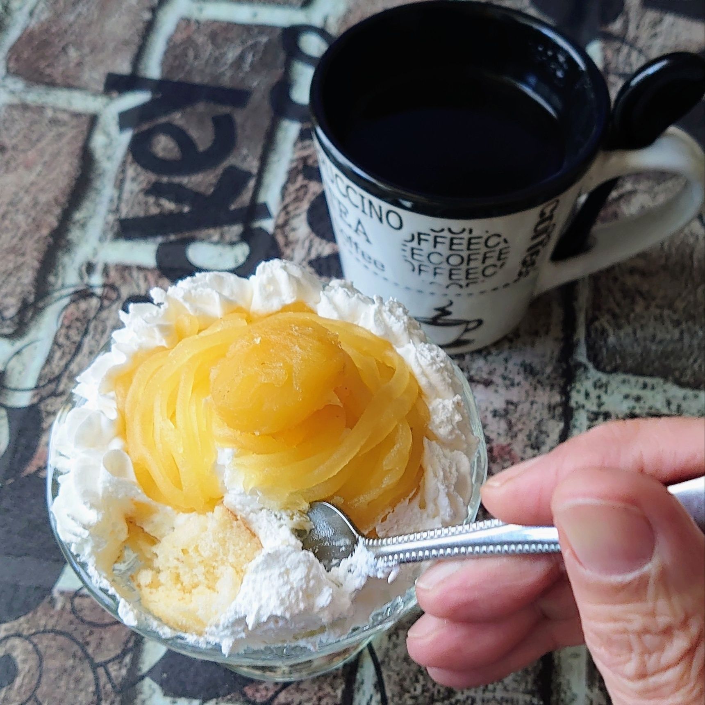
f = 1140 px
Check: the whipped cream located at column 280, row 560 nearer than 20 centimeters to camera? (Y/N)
N
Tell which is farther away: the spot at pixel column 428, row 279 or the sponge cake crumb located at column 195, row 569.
The spot at pixel column 428, row 279 is farther.
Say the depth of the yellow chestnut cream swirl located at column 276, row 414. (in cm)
It's about 25.7 centimeters away.
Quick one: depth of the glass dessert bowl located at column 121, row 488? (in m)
It's 0.267 meters away.
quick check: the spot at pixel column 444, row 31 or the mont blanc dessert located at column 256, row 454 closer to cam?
The mont blanc dessert located at column 256, row 454 sits closer.
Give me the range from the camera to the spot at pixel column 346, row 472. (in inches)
Somewhere near 10.5 inches.
